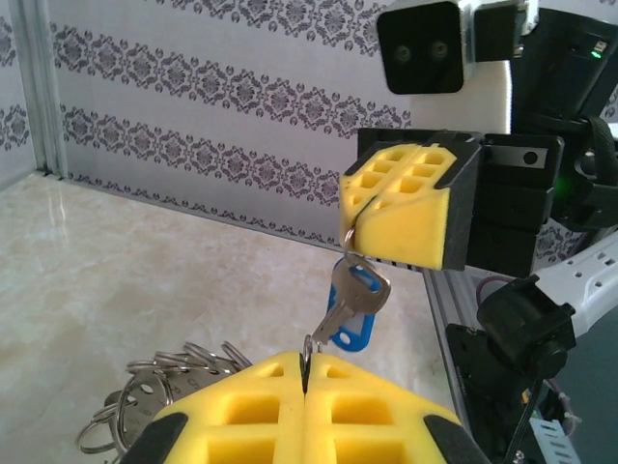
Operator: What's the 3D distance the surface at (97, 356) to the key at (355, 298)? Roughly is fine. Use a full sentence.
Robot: The surface at (97, 356) and the key at (355, 298) are 14 in apart.
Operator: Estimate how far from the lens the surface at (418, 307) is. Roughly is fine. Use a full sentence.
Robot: Measured from the camera, the surface at (418, 307) is 23 in away.
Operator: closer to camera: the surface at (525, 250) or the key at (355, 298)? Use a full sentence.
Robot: The surface at (525, 250) and the key at (355, 298) differ in depth, and the closer of them is the key at (355, 298).
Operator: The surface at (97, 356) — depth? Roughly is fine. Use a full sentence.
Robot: In camera coordinates, the surface at (97, 356) has a depth of 16 in.
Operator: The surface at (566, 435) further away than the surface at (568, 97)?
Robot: yep
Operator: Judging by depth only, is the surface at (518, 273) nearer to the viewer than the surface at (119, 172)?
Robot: yep
